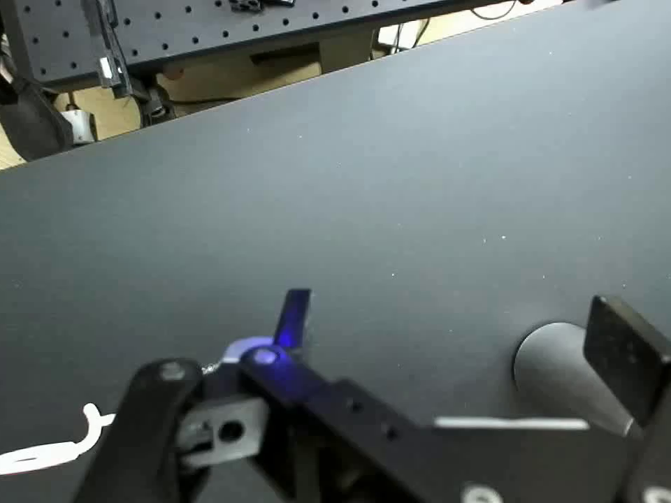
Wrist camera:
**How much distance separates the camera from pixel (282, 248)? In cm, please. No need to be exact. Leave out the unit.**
53

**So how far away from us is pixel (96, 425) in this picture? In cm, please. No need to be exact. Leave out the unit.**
53

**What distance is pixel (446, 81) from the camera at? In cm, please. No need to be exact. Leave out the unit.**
51

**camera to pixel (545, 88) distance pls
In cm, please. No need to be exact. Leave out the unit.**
52

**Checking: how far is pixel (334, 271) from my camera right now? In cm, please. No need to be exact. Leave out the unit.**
53

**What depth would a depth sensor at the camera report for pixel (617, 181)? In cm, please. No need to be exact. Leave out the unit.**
52

